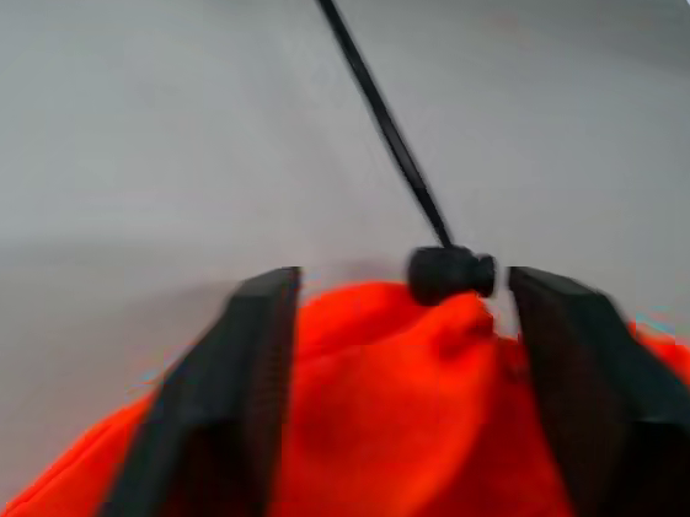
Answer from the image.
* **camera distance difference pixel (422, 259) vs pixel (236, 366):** 3.8 cm
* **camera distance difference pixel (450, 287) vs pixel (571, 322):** 2.4 cm
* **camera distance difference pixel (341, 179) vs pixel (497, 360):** 4.8 cm
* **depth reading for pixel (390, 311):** 10.9 cm
